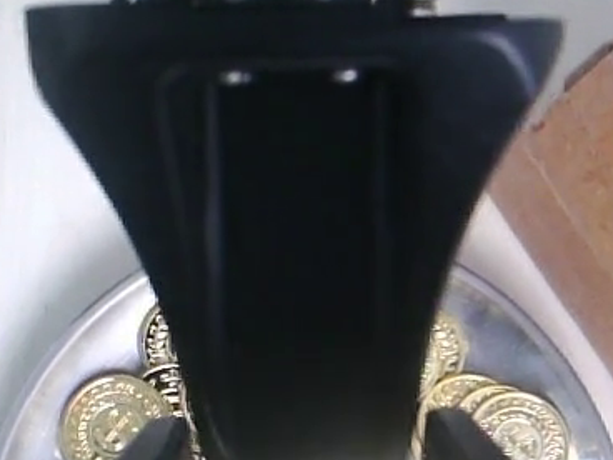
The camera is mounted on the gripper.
- depth reading for the spot at (232, 159): 8.6cm
- the spot at (224, 189) depth from viewpoint: 8.8cm
- dist the spot at (202, 415) to the spot at (82, 265): 17.8cm
- dist the spot at (548, 264) to the spot at (232, 159): 21.2cm
- closest to lens, the spot at (202, 415) or the spot at (82, 265): the spot at (202, 415)
- camera-to-spot at (249, 27) distance: 8.0cm
- the spot at (59, 289) depth: 27.5cm
- distance from the spot at (224, 189) to the spot at (59, 289): 20.3cm
